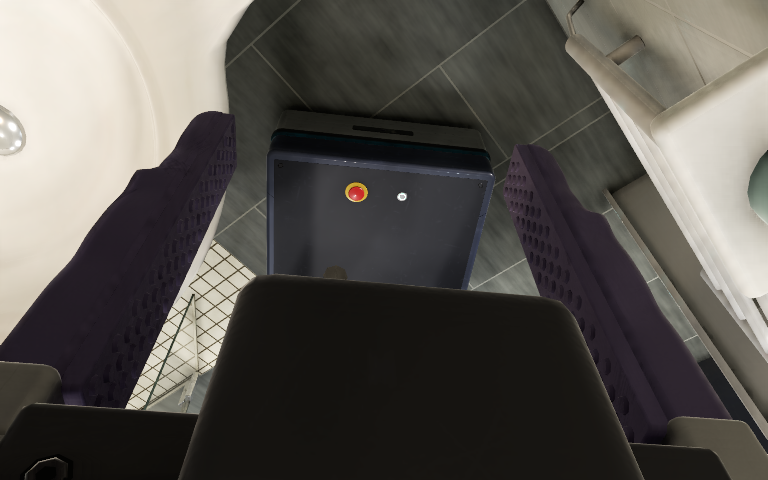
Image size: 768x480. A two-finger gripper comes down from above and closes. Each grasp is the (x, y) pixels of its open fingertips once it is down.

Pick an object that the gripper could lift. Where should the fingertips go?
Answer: [[342, 191], [369, 192]]

